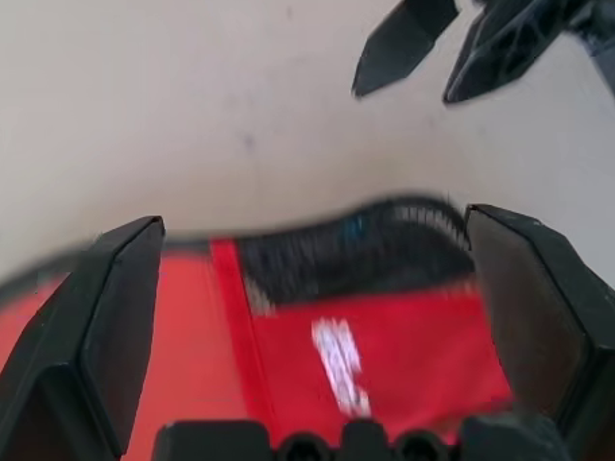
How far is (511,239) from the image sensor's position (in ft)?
0.341

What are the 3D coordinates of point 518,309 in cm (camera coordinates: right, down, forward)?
(3.8, 1.4, 10.0)

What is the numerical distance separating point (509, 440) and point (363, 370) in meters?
0.167

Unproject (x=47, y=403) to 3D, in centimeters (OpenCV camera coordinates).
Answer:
(-3.7, 2.5, 7.4)

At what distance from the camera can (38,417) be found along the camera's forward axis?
0.236ft

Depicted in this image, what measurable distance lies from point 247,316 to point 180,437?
0.609 feet

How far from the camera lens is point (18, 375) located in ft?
0.238

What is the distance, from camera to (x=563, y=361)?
3.30 inches

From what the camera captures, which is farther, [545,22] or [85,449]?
[545,22]

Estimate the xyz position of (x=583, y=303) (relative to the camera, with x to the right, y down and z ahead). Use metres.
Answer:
(0.042, 0.011, 0.084)

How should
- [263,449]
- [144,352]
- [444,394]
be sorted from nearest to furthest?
[263,449] → [144,352] → [444,394]

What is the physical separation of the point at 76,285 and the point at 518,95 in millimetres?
352

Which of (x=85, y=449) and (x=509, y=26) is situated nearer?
(x=85, y=449)

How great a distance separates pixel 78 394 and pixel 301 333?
166mm

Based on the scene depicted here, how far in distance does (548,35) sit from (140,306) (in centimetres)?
21.5

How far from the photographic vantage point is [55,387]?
7.5 cm

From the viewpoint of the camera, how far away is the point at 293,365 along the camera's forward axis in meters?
0.230

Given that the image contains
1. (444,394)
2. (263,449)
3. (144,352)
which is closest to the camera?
(263,449)

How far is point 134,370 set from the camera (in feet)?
0.322

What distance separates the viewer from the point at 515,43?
0.233m

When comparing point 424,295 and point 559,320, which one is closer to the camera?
point 559,320

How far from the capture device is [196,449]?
0.206ft

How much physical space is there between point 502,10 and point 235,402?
0.659ft
